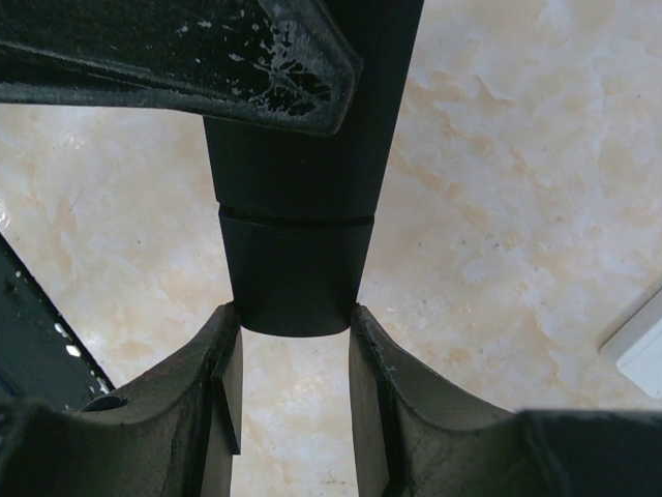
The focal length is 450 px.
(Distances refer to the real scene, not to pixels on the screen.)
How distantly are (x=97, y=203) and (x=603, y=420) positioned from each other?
303mm

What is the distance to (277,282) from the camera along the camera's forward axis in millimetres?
123

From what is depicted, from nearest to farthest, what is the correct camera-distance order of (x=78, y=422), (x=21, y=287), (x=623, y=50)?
(x=78, y=422), (x=623, y=50), (x=21, y=287)

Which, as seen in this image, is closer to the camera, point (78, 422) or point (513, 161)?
point (78, 422)

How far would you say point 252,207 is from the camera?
10.4 centimetres

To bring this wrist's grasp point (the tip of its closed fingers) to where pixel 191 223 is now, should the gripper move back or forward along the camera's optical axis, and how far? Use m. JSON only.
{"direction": "forward", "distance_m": 0.132}

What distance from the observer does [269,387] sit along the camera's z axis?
0.971 feet

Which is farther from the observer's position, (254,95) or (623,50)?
(623,50)

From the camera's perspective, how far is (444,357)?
0.287 metres

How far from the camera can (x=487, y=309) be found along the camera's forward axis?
0.920ft

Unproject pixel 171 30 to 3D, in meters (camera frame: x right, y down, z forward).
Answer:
(-0.021, -0.029, 0.059)

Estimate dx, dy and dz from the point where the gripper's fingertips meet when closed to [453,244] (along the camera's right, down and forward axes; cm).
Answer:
(8.5, -2.4, 12.6)

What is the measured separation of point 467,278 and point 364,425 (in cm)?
19.1

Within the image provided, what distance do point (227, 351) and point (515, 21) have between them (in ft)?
0.815

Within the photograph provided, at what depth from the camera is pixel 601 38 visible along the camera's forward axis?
0.829 ft

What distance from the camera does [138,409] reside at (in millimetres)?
66

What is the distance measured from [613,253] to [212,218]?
0.799 feet

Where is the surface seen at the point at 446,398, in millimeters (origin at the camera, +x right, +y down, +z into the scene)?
(19, 25, 76)

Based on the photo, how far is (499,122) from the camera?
0.262 metres

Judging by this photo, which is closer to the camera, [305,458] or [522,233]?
[522,233]

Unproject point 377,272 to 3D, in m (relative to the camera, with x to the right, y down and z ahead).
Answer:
(0.028, 0.015, 0.280)

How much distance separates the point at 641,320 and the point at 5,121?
408mm

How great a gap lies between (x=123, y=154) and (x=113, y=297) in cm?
9.4

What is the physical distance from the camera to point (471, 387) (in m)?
0.289

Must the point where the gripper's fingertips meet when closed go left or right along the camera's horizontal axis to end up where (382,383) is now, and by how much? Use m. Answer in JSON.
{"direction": "right", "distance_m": 0.021}

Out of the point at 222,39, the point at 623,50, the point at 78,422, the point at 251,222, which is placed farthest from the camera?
the point at 623,50

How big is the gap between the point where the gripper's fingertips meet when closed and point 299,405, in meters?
0.171
